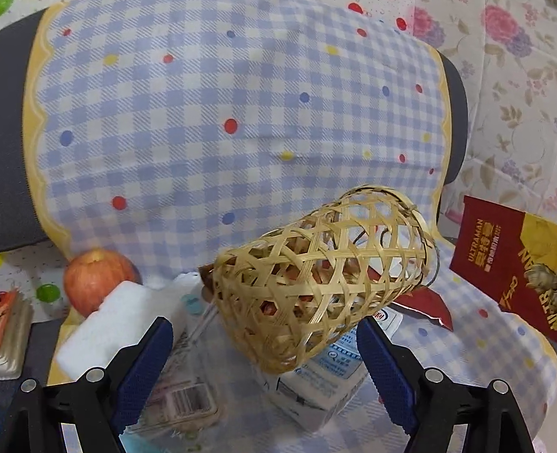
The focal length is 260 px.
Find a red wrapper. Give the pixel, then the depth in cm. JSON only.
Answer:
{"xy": [427, 307], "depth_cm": 24.3}

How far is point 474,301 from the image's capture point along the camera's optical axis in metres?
0.27

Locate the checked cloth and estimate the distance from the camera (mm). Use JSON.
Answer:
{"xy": [219, 108], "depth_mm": 222}

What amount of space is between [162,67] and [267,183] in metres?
0.16

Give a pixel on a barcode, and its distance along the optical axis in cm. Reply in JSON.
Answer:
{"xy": [182, 399], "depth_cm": 14.6}

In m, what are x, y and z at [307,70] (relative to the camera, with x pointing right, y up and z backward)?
(0.033, 0.171, -0.251)

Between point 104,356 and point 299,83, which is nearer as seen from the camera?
point 104,356

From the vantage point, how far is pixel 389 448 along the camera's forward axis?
0.12 m

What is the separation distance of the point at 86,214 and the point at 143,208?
6.1cm

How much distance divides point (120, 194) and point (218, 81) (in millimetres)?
137

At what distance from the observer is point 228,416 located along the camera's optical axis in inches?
5.67

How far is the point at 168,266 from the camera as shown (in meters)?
0.27

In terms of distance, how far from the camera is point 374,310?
0.14 metres

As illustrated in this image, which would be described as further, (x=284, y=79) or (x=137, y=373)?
(x=284, y=79)

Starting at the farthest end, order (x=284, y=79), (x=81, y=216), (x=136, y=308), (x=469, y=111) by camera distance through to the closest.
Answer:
(x=469, y=111)
(x=284, y=79)
(x=81, y=216)
(x=136, y=308)

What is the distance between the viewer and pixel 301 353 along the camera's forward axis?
11.1 centimetres

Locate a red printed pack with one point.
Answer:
[531, 275]

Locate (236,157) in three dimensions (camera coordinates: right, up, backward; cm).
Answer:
(-4.0, 6.8, -24.9)

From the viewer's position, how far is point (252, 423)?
0.14m

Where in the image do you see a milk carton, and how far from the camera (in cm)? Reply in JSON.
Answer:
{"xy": [316, 387], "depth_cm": 12.8}

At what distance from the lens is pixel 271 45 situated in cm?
22.4

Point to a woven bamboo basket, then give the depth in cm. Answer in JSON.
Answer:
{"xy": [321, 275], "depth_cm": 12.2}
